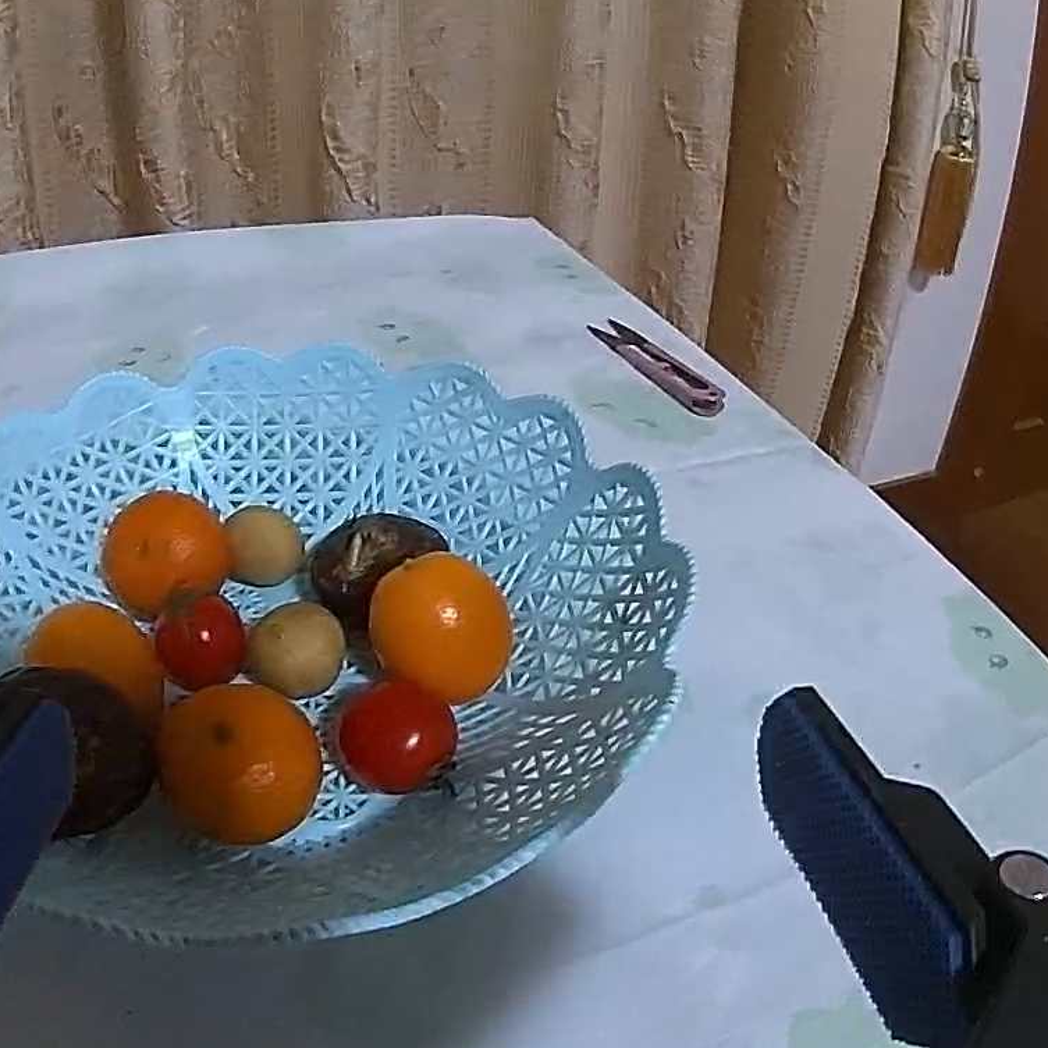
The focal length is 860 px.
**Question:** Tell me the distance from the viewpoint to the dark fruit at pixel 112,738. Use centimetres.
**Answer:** Roughly 17.2 centimetres from the viewpoint.

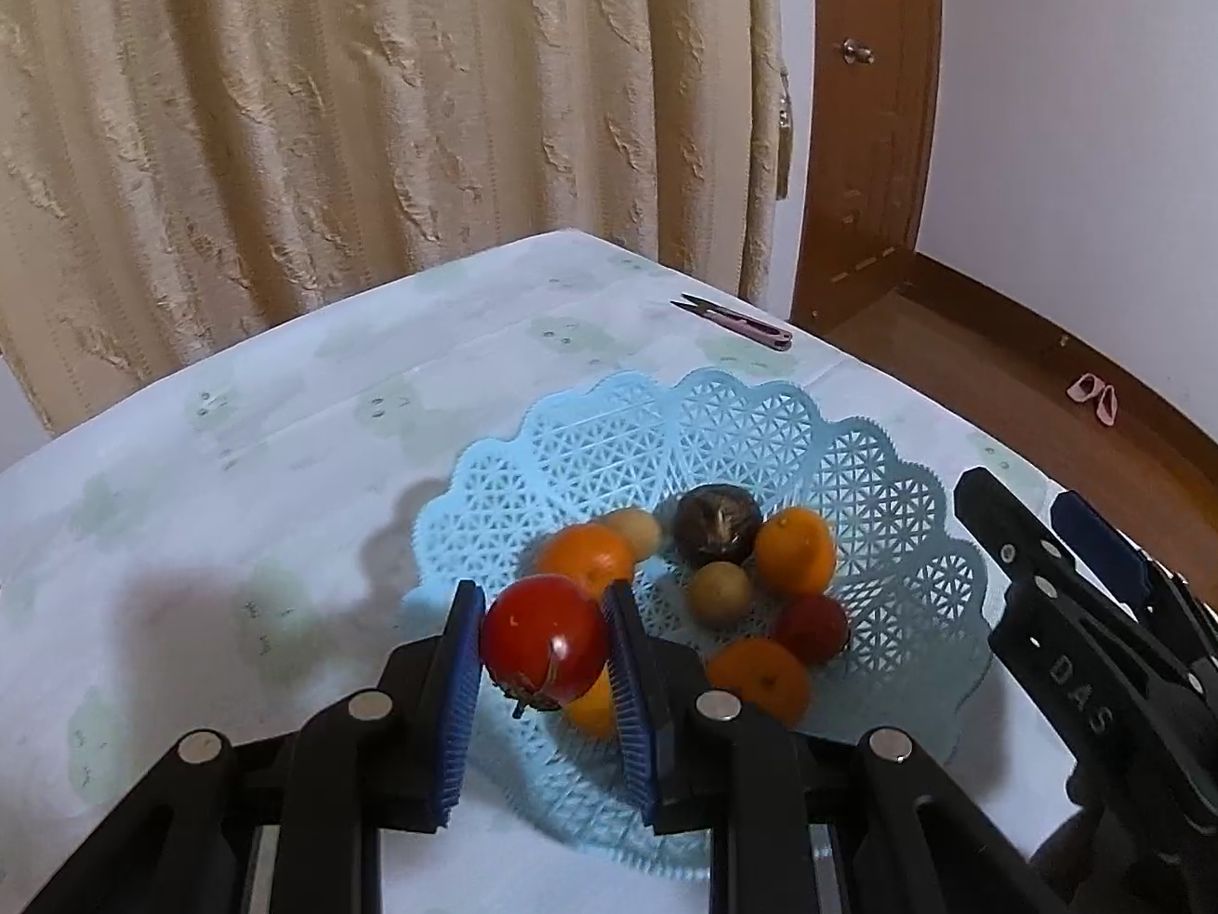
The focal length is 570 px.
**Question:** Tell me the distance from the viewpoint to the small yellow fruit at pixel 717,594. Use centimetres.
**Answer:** Roughly 20.8 centimetres from the viewpoint.

